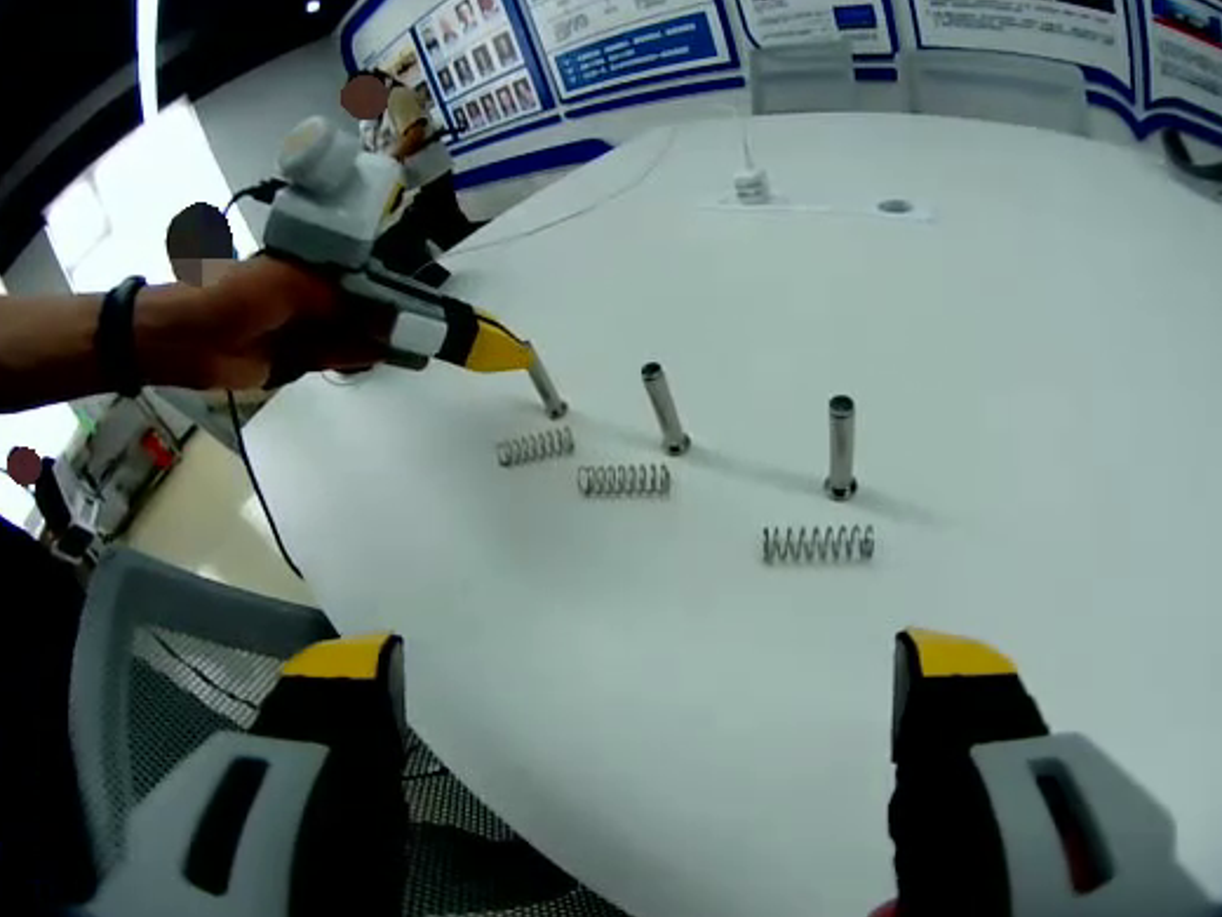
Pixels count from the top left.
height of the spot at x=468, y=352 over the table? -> 8.6 centimeters
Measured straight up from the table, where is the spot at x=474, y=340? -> 9.0 centimeters
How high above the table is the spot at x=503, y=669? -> 0.0 centimeters
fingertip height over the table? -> 8.0 centimeters
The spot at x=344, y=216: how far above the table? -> 18.9 centimeters
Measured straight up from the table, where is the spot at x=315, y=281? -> 16.8 centimeters
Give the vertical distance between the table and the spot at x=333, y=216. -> 19.2 centimeters
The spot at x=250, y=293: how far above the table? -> 18.5 centimeters
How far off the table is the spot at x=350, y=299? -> 15.0 centimeters
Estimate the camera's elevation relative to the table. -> 20.5 centimeters
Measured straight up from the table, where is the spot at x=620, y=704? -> 0.0 centimeters
